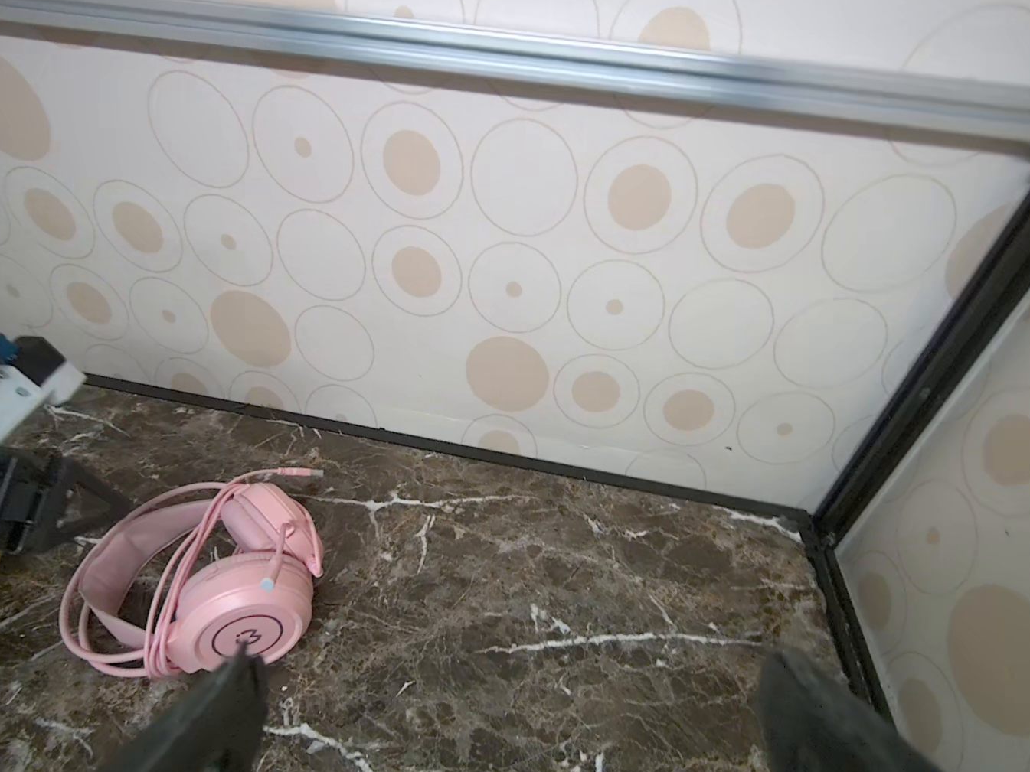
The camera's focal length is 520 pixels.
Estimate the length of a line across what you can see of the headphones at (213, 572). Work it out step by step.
True size ≈ 23.3 cm
Edges: (64, 593), (322, 558)
Size in the image = √((322 - 64)² + (593 - 558)²) = 260 px
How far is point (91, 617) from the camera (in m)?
0.471
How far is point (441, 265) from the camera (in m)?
0.564
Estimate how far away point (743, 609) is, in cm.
53.0
